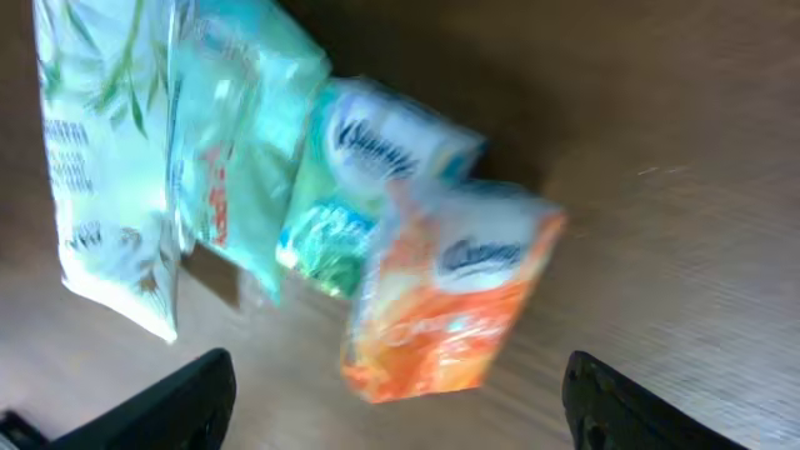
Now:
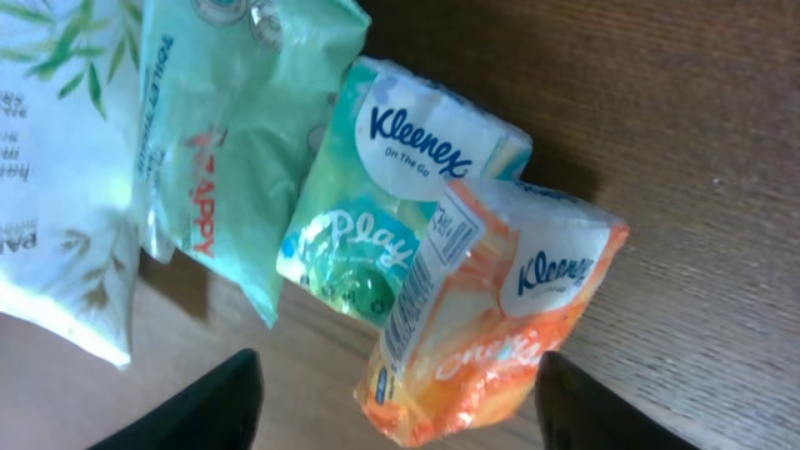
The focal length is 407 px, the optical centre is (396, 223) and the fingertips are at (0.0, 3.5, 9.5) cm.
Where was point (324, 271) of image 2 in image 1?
[312, 259]
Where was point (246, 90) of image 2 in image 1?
[243, 112]
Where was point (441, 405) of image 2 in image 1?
[399, 368]
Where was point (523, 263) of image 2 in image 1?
[447, 247]
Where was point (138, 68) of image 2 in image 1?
[171, 94]
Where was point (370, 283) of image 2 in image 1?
[351, 268]
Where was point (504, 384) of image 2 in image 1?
[461, 353]
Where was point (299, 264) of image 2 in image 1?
[292, 253]
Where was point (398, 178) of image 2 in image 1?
[361, 178]
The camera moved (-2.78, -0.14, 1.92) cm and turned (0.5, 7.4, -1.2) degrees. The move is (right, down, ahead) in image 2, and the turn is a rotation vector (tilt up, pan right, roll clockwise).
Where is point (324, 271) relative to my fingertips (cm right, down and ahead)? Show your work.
Same point in image 1: (312, 259)
Lens distortion: small
Without the rotation = (312, 259) rotated by (-0.5, -7.4, 1.2) degrees = (254, 262)
Disparity in x = 254 - 324 = -70 px
Pixels from centre = 254 - 396 = -142 px
Depth = (focal length · move right - pixels from centre · move ahead) / disparity = (407 · (-2.78) - (-142) · 1.92) / (-70) = (-1131.46 - (-272.64)) / (-70) = -858.82 / (-70) = 12.3 cm
Right of the camera = (x - centre x) · depth / focal length = (324 - 396) · 12.3 / 407 = -2.2 cm
Down from the camera = (y - centre y) · depth / focal length = (271 - 223) · 12.3 / 407 = 1.5 cm
From the fingertips = (right, down, depth) - fingertips = (-2.2, 1.5, 12.3) - (0.0, 3.5, 9.5) = (-2.2, -2.0, 2.8) cm
Would closing now pinch that exact spot? no
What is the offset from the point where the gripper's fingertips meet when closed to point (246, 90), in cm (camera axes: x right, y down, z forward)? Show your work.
Same point in image 1: (243, 112)
Lens distortion: small
Without the rotation = (243, 112) rotated by (-0.5, -7.4, 1.2) degrees = (183, 105)
Disparity in x = 183 - 246 = -63 px
Pixels from centre = 183 - 396 = -213 px
Depth = (focal length · move right - pixels from centre · move ahead) / disparity = (407 · (-2.78) - (-213) · 1.92) / (-63) = (-1131.46 - (-408.96)) / (-63) = -722.5 / (-63) = 11.5 cm
Right of the camera = (x - centre x) · depth / focal length = (246 - 396) · 11.5 / 407 = -4.2 cm
Down from the camera = (y - centre y) · depth / focal length = (90 - 223) · 11.5 / 407 = -3.8 cm
From the fingertips = (right, down, depth) - fingertips = (-4.2, -3.8, 11.5) - (0.0, 3.5, 9.5) = (-4.2, -7.3, 2.0) cm
Would closing now pinch that exact spot? no
